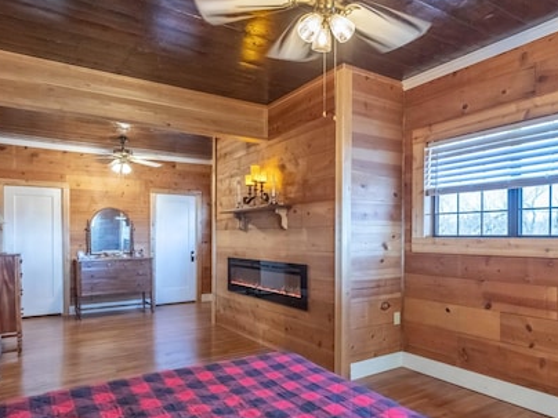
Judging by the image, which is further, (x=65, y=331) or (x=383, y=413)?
(x=65, y=331)

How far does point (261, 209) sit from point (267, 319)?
1.20 m

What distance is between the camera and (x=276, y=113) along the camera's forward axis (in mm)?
4450

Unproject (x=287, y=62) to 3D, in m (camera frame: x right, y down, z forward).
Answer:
(0.08, -1.21, 3.54)

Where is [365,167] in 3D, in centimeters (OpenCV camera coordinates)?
(75, -35, 362)

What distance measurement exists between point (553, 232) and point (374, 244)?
135 cm

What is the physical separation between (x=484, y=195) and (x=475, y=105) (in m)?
0.72

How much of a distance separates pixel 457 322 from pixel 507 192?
111cm

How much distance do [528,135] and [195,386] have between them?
9.09 feet

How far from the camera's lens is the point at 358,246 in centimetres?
354

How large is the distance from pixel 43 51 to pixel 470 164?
3.46m

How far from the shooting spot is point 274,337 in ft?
14.0

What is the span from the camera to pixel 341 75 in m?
3.56

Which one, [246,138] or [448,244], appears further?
[246,138]

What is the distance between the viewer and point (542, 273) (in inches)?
110

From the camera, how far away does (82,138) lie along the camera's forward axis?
6.11 meters

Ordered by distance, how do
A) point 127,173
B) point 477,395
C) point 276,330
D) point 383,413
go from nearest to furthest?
point 383,413, point 477,395, point 276,330, point 127,173

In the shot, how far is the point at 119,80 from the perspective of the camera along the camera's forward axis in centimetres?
378

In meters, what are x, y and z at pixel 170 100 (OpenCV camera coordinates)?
(-1.02, -1.02, 4.03)

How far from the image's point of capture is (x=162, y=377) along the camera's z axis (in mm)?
2031

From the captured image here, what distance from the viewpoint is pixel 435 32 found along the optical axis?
299 centimetres

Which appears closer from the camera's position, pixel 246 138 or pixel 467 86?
pixel 467 86

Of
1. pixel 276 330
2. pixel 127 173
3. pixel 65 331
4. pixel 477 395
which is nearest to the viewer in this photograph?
pixel 477 395
